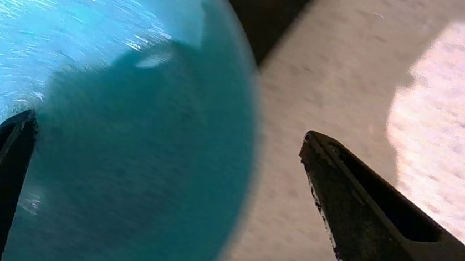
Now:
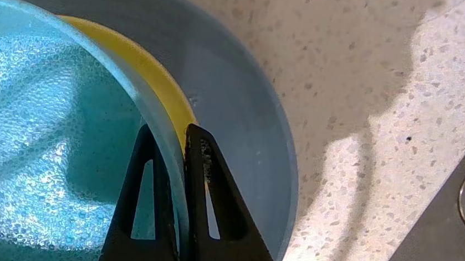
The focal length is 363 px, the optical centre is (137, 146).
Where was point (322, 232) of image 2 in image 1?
out of view
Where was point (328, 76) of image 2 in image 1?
out of view
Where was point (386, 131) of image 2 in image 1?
out of view
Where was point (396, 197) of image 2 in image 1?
out of view
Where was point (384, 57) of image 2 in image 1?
out of view
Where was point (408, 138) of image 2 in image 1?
out of view
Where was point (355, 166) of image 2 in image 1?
out of view
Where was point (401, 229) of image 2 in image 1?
out of view
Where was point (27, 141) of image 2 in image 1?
out of view
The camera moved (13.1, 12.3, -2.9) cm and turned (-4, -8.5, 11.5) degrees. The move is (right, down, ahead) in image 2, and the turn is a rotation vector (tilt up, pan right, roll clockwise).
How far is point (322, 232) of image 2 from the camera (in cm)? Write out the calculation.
In image 1: out of view, so can't triangulate
Depth by eye ≈ 19.6 cm
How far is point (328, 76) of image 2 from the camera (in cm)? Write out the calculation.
In image 1: out of view, so can't triangulate
Depth by eye ≈ 17.5 cm
